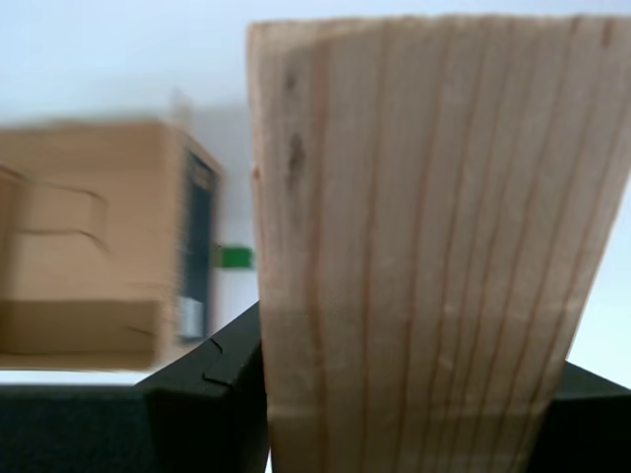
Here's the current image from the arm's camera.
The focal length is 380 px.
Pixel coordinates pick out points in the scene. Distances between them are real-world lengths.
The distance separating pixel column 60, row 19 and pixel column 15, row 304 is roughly 363mm.
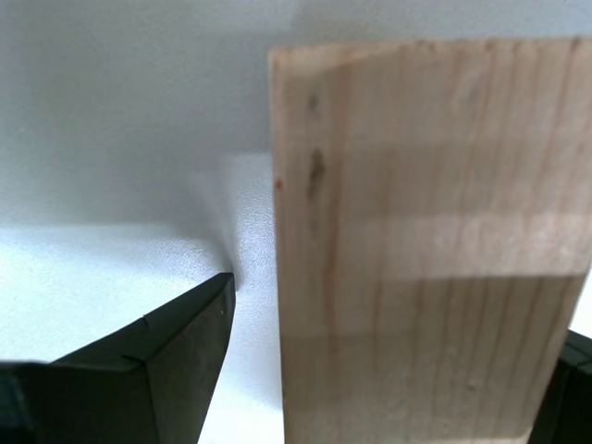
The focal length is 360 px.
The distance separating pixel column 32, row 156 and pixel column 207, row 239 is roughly 57mm.
